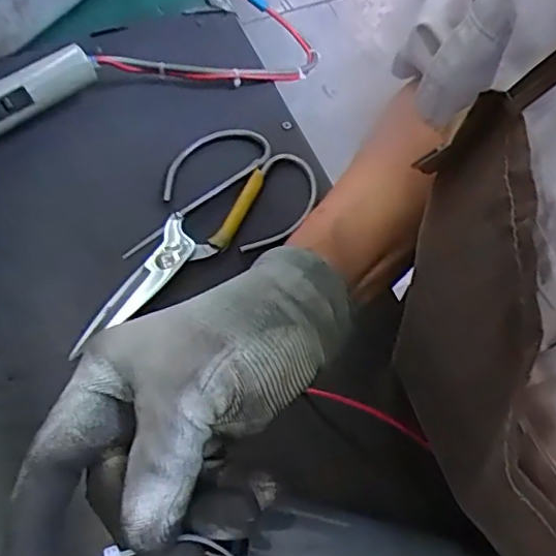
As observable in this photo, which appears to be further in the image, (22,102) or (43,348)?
(22,102)

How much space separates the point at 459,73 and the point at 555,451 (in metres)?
0.148

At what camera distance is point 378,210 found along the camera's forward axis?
31.0 centimetres

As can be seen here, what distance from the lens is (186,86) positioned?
505 millimetres

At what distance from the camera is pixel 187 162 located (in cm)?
45.7

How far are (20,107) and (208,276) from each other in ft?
0.621

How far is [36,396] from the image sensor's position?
0.370 m

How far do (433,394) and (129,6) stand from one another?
499 mm

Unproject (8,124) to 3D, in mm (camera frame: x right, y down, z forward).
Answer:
(-195, -111, 448)

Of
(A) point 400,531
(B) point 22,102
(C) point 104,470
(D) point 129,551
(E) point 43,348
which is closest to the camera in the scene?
(D) point 129,551

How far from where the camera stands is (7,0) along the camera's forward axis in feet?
1.590

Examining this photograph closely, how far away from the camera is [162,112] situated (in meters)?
0.519

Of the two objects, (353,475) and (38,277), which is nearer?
(353,475)

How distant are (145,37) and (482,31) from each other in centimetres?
40.1

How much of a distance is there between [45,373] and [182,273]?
0.103 m

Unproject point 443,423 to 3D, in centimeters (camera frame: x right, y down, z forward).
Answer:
(6.0, 5.2, 22.5)

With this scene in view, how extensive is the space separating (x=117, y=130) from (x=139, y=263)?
15.0 centimetres

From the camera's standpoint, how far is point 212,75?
49.9cm

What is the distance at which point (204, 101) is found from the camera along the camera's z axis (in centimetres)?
51.0

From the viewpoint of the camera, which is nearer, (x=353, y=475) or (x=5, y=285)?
(x=353, y=475)

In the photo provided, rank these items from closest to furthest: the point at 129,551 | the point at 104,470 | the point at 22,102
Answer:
the point at 129,551 → the point at 104,470 → the point at 22,102

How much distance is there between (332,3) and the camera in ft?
6.686

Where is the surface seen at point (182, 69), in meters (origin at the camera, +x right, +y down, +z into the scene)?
(-0.076, -0.166, 0.497)
